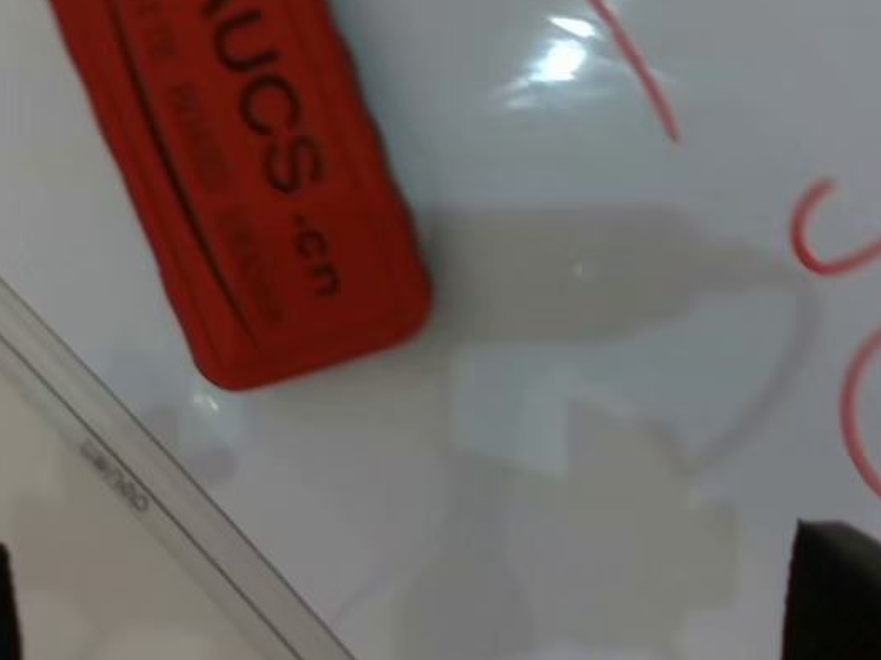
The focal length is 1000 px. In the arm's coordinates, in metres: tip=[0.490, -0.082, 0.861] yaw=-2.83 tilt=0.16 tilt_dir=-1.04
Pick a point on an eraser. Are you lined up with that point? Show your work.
Eraser: at (236, 147)
Where the gripper would land: (402, 349)
Offset right in the image ≈ -0.036 m
Offset up in the image ≈ 0.044 m
Image right, in the arm's axes = (cos(yaw), sin(yaw)) = (cos(-2.83), sin(-2.83)) = (-0.952, -0.307)
Image up, in the arm's axes = (-sin(yaw), cos(yaw)) = (0.307, -0.952)
Move = offset right × image right + offset up × image up = -0.036 × (-0.952, -0.307) + 0.044 × (0.307, -0.952) = (0.048, -0.031) m
Goal = tip + move = (0.490, -0.082) + (0.048, -0.031) = (0.538, -0.113) m
Length of the move = √(0.048² + (-0.031)²) = 0.057 m
Lined up (within 0.02 m)? 0.057 ≥ 0.02, so no
